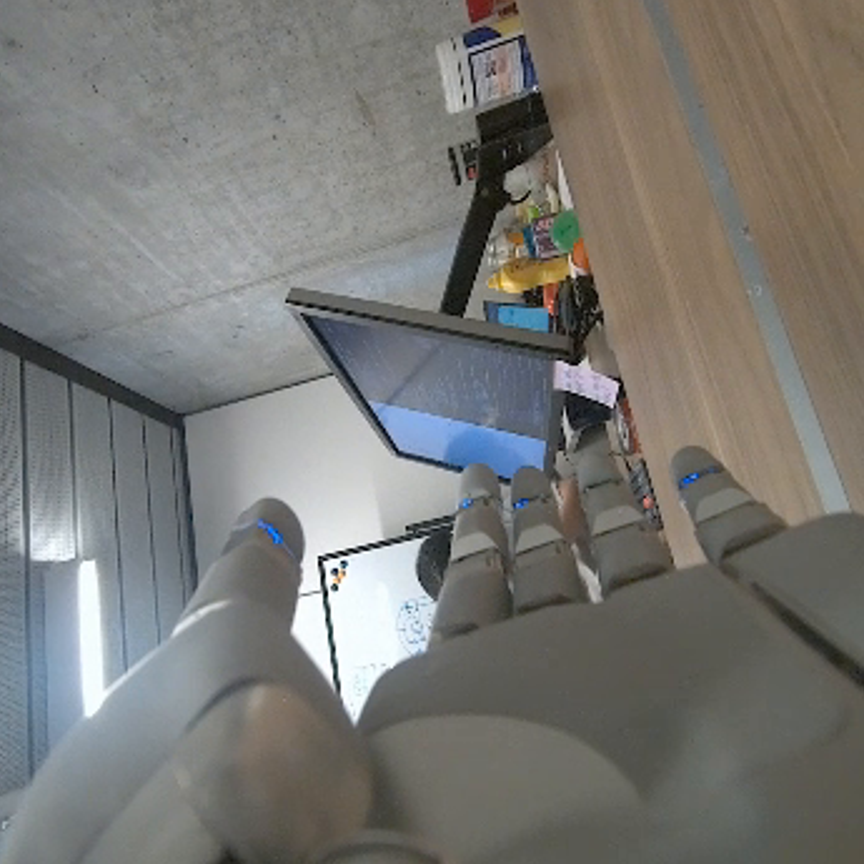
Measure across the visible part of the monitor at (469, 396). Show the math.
Real size ~ 36.1 cm
Endpoints: (331, 370), (560, 413)
Size in the image = sqrt((560 - 331)**2 + (413 - 370)**2) = 233 px
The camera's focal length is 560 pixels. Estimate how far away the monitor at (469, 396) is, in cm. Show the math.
Distance = focal length * real size / size in the image = 560 * 36.1 / 233 = 86.8 cm
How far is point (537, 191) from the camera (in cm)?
131.7
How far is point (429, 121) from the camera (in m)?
1.346
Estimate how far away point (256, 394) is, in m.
2.597
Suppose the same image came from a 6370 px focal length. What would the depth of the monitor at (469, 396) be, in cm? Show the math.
Distance = focal length * real size / size in the image = 6370 * 36.1 / 233 = 986.9 cm
